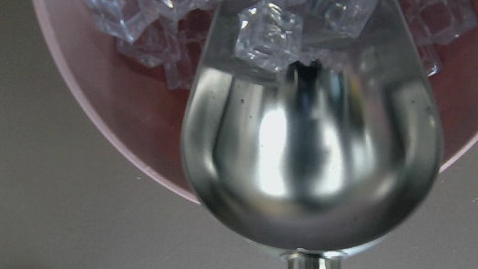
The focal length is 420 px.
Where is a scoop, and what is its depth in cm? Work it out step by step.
Location: (312, 160)
Edge pixels: (206, 207), (428, 189)
Span in pixels = sqrt((428 - 206)^2 + (207 - 189)^2) = 223 px
Actual span: about 8.1 cm
Depth = focal length * actual span / span in pixels = 420 * 8.1 / 223 = 15.3 cm
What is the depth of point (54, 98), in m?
0.25
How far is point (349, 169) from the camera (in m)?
0.14
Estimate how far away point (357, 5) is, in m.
0.17
